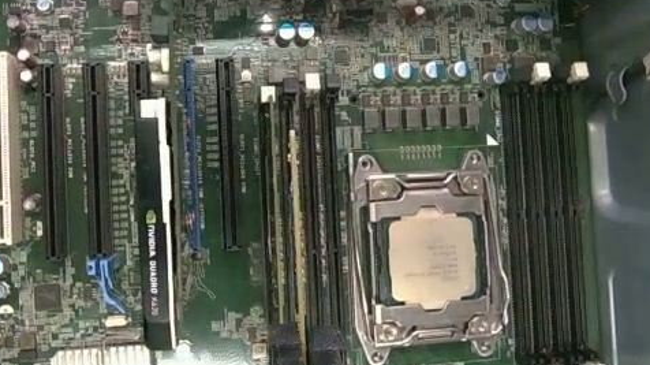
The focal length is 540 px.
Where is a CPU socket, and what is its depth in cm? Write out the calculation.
Location: (428, 274)
Endpoints: (422, 172), (434, 342)
Size in pixels = sqrt((434 - 422)^2 + (342 - 172)^2) = 170 px
True size: about 8.3 cm
Depth = focal length * true size / size in pixels = 540 * 8.3 / 170 = 26.4 cm
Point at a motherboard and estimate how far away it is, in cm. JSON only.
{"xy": [204, 167], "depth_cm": 26.0}
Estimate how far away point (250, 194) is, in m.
0.261
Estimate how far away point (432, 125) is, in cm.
26.6
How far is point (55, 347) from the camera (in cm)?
25.0
